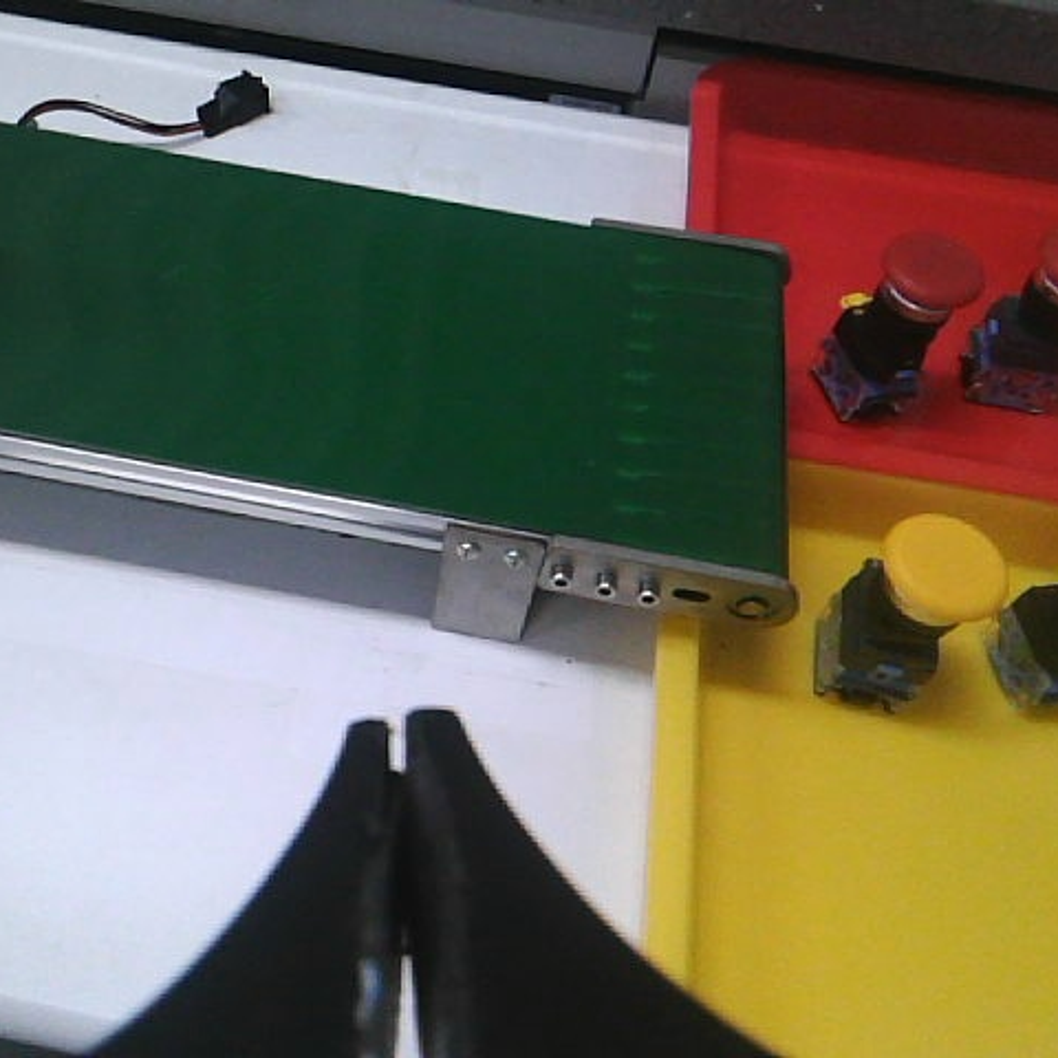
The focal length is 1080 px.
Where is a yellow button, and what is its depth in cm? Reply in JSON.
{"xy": [946, 574], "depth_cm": 33.4}
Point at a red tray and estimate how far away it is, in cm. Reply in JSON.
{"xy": [825, 164], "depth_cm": 56.3}
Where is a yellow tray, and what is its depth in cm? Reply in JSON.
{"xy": [878, 882], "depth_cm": 35.5}
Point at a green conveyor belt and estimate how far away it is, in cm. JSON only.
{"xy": [457, 362], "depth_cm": 38.6}
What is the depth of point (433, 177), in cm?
55.2
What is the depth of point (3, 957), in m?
0.335
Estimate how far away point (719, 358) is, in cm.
39.2
